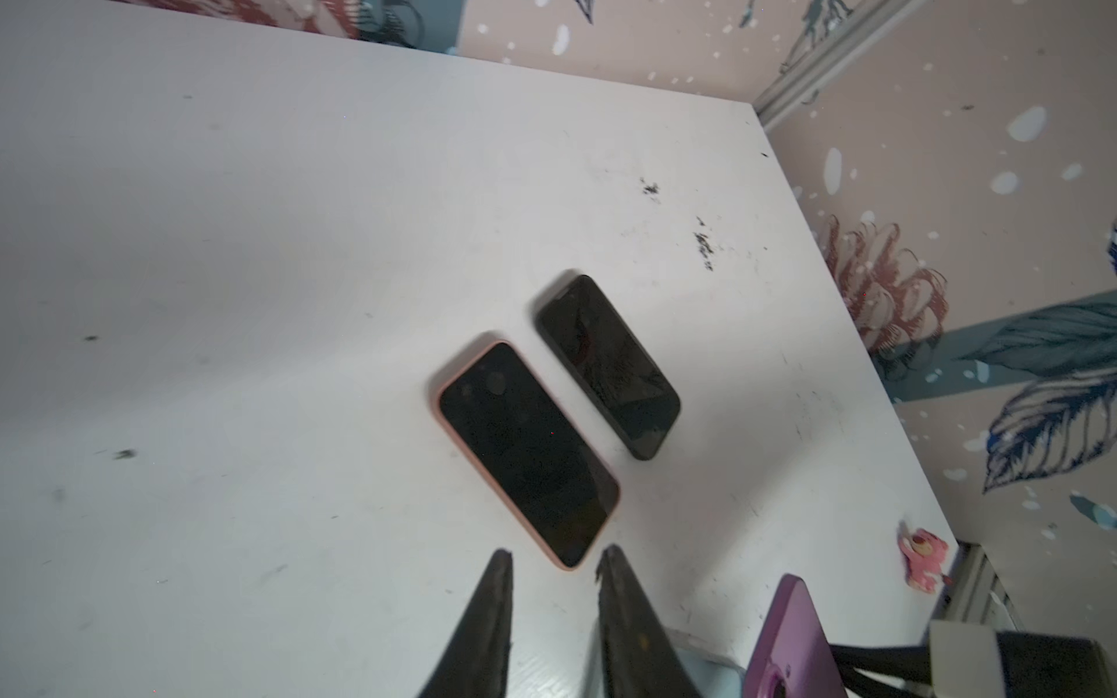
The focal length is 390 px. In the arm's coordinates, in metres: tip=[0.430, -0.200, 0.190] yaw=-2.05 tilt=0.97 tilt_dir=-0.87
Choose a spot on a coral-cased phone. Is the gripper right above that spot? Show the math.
Coral-cased phone: at (525, 453)
Where the gripper would land: (411, 541)
Offset right in the image ≈ 0.066 m
Offset up in the image ≈ 0.050 m
Image right, in the arm's axes = (cos(yaw), sin(yaw)) = (cos(-2.05), sin(-2.05)) = (-0.461, -0.887)
Image up, in the arm's axes = (-sin(yaw), cos(yaw)) = (0.887, -0.461)
Move = offset right * image right + offset up * image up = 0.066 * (-0.461, -0.887) + 0.050 * (0.887, -0.461) = (0.014, -0.082) m
Target = tip + move = (0.430, -0.200) + (0.014, -0.082) = (0.444, -0.282) m
Length of the move = sqrt(0.014^2 + (-0.082)^2) = 0.083 m
Lined up (within 0.02 m)? 0.083 >= 0.02, so no
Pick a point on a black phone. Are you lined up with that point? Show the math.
Black phone: at (606, 365)
Where the gripper would land: (411, 541)
Offset right in the image ≈ 0.139 m
Offset up in the image ≈ 0.122 m
Image right, in the arm's axes = (cos(yaw), sin(yaw)) = (cos(-2.05), sin(-2.05)) = (-0.461, -0.887)
Image up, in the arm's axes = (-sin(yaw), cos(yaw)) = (0.887, -0.461)
Move = offset right * image right + offset up * image up = 0.139 * (-0.461, -0.887) + 0.122 * (0.887, -0.461) = (0.044, -0.180) m
Target = tip + move = (0.430, -0.200) + (0.044, -0.180) = (0.474, -0.380) m
Length of the move = sqrt(0.044^2 + (-0.180)^2) = 0.185 m
Lined up (within 0.02 m)? 0.185 >= 0.02, so no
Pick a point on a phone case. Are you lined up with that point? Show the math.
Phone case: at (707, 663)
Where the gripper would land: (411, 541)
Offset right in the image ≈ 0.233 m
Offset up in the image ≈ -0.087 m
Image right, in the arm's axes = (cos(yaw), sin(yaw)) = (cos(-2.05), sin(-2.05)) = (-0.461, -0.887)
Image up, in the arm's axes = (-sin(yaw), cos(yaw)) = (0.887, -0.461)
Move = offset right * image right + offset up * image up = 0.233 * (-0.461, -0.887) + (-0.087) * (0.887, -0.461) = (-0.185, -0.167) m
Target = tip + move = (0.430, -0.200) + (-0.185, -0.167) = (0.245, -0.367) m
Length of the move = sqrt((-0.185)^2 + (-0.167)^2) = 0.249 m
Lined up (within 0.02 m)? 0.249 >= 0.02, so no
